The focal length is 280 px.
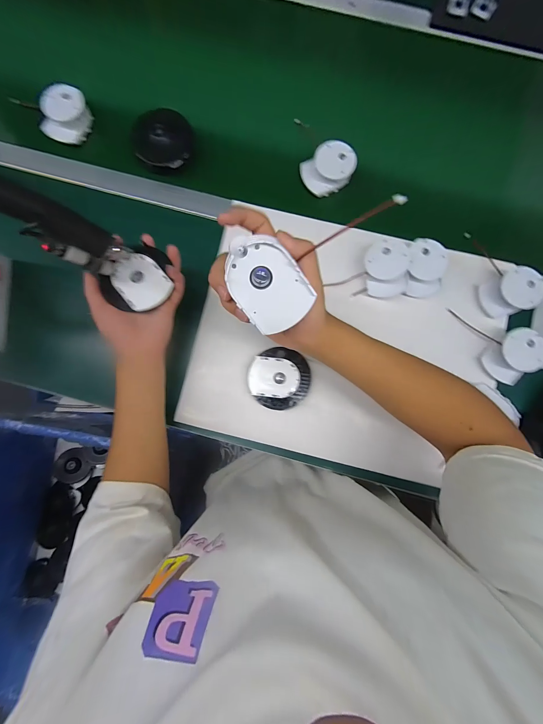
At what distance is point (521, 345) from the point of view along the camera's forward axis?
425mm

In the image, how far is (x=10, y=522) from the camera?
2.328 feet

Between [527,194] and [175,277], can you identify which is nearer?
[175,277]

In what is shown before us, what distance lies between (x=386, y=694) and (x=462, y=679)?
4.6cm

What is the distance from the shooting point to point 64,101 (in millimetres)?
466

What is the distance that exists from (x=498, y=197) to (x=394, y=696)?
863mm

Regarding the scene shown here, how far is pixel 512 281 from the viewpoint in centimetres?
43.5

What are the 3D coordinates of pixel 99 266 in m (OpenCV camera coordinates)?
(-0.195, -0.108, 0.318)

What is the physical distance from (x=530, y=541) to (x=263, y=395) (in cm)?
31.3

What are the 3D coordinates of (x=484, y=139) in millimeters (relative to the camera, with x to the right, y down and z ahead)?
(446, -469, 602)

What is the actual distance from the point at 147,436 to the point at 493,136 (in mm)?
874

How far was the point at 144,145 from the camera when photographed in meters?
0.449

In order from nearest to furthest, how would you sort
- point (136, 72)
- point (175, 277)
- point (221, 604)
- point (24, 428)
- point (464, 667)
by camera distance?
point (464, 667) → point (221, 604) → point (175, 277) → point (24, 428) → point (136, 72)

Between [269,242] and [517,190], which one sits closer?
[269,242]

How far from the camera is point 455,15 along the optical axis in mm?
519

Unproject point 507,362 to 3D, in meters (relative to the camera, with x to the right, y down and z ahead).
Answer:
(0.354, 0.000, 0.429)

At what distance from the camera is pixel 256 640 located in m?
0.181

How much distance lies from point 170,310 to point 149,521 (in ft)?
0.878

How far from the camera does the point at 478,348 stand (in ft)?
1.463

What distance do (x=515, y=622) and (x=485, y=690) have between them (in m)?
0.048

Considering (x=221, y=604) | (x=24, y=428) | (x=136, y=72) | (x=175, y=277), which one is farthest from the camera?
(x=136, y=72)

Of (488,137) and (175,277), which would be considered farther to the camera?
(488,137)

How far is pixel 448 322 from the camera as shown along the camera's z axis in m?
0.459
